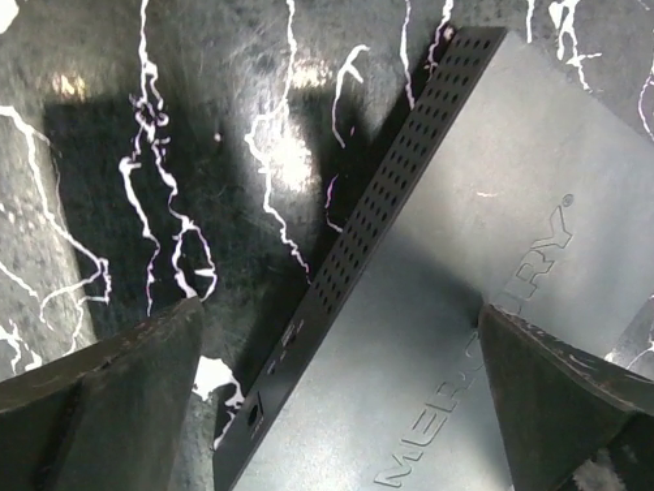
[INFO] pixel x=274, y=197 z-depth: 14.7 centimetres.
[INFO] deeper of pixel x=8, y=317 and pixel x=611, y=483: Pixel x=8, y=317.
[INFO] depth at pixel x=9, y=156: 12.7 centimetres.
[INFO] pixel x=642, y=433/pixel x=64, y=348 closer to camera: Pixel x=642, y=433.
[INFO] measured depth of pixel x=408, y=72: 14.2 centimetres.
[INFO] straight-line distance pixel x=274, y=197 to pixel x=9, y=156: 6.6 centimetres.
